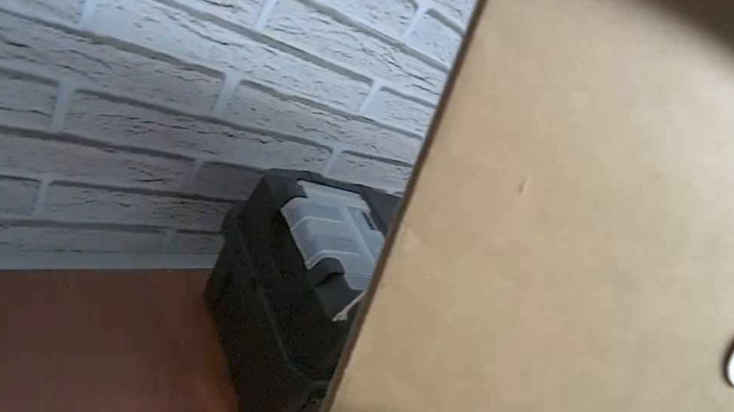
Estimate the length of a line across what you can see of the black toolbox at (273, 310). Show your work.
Actual size ≈ 21.9 cm
Edges: (239, 403), (324, 177)
Size in pixels = √((324 − 239)² + (403 − 177)²) = 241 px
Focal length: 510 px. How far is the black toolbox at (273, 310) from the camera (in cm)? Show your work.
Distance = focal length × actual size ÷ size in pixels = 510 × 21.9 ÷ 241 = 46.3 cm
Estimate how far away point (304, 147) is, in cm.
61.3
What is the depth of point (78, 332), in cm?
45.8
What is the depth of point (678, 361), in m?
0.151
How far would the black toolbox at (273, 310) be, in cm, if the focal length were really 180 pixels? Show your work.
Distance = focal length × actual size ÷ size in pixels = 180 × 21.9 ÷ 241 = 16.4 cm
